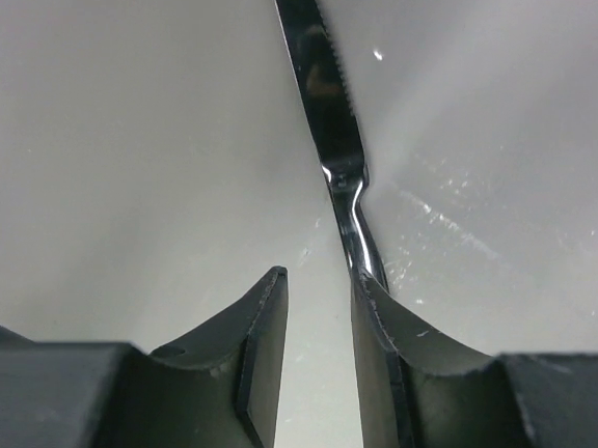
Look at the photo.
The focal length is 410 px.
(1) The point at (597, 63) closer than the point at (330, 352)?
Solution: yes
(2) how far away is the point at (282, 56) from the camera in this shot
Solution: About 16.7 cm from the camera.
(3) What distance is there between the point at (597, 63) and the point at (282, 56)?
Solution: About 12.7 cm.
(4) Tell me how far into the scene the point at (501, 185) sits, measured from the camera.
Solution: Estimated at 17.9 cm.
(5) What is the distance between the camera and the point at (114, 289)?
Solution: Around 21.7 cm.
(6) Estimate how far the point at (59, 147) lies from the point at (501, 185) in the physical scene.
Solution: Somewhere around 20.3 cm.
(7) Please report the distance between the lens and the point at (59, 147).
Solution: About 18.9 cm from the camera.
